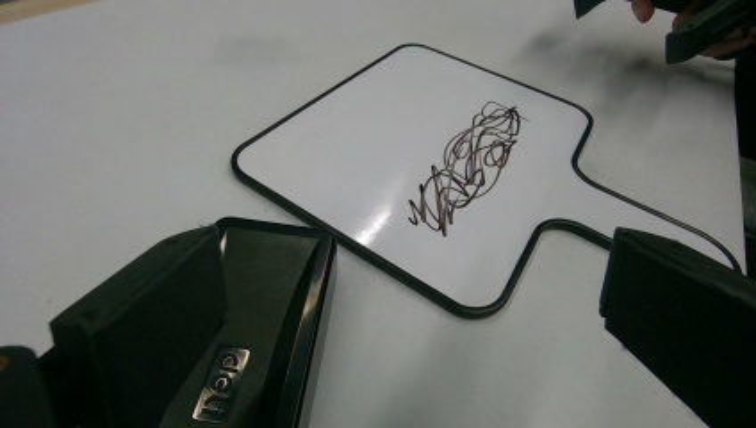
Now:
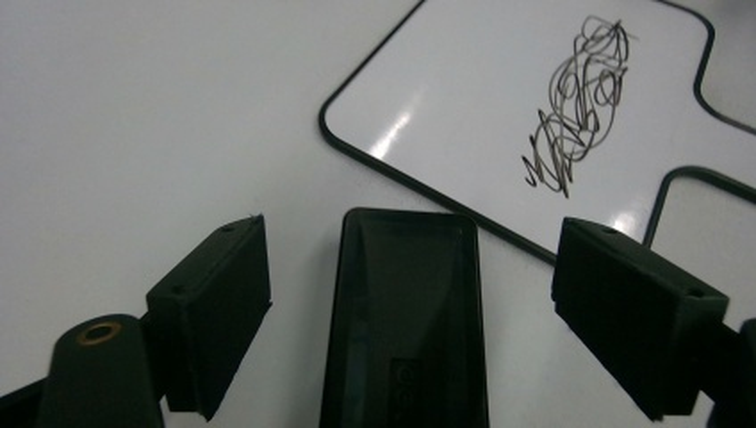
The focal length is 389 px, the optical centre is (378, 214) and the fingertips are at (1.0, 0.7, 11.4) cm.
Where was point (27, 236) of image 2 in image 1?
out of view
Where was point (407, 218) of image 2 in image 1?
[270, 228]
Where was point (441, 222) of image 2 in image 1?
[301, 233]
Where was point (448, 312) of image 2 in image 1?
[289, 305]
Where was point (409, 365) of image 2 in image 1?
[235, 352]
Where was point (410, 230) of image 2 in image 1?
[270, 237]
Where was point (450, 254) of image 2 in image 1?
[302, 257]
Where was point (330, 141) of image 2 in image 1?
[238, 177]
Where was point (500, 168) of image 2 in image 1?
[386, 208]
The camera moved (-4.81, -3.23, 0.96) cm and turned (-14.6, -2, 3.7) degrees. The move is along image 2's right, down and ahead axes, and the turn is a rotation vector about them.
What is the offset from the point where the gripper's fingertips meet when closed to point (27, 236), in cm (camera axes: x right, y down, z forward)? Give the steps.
In image 1: out of view, so can't triangulate
Depth ≈ 16.6 cm
Right of the camera ≈ -15.2 cm
Down from the camera ≈ 0.9 cm
From the fingertips = (right, down, depth) − fingertips = (-15.2, 0.9, 16.6) − (1.0, 0.7, 11.4) = (-16.2, 0.2, 5.2) cm
Between the fingers? no
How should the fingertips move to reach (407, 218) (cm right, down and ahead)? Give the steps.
In image 1: (270, 228)
Lens distortion: small
Without the rotation = (270, 228) rotated by (14.6, 2, -3.7) degrees = (280, 135)
Parallax in x = 280 − 407 = -127 px
Pixels from centre = 280 − 378 = -98 px
Depth = (focal length × move right − pixels from centre × move ahead) ÷ parallax = (389 × (-4.81) − (-98) × 0.96) ÷ (-127) = (-1871.09 − (-94.08)) ÷ (-127) = -1777.01 ÷ (-127) = 14.0 cm
Right of the camera = (x − centre x) × depth ÷ focal length = (407 − 378) × 14.0 ÷ 389 = 1.0 cm
Down from the camera = (y − centre y) × depth ÷ focal length = (218 − 214) × 14.0 ÷ 389 = 0.1 cm
From the fingertips = (right, down, depth) − fingertips = (1.0, 0.1, 14.0) − (1.0, 0.7, 11.4) = (0.0, -0.6, 2.6) cm
Between the fingers? no
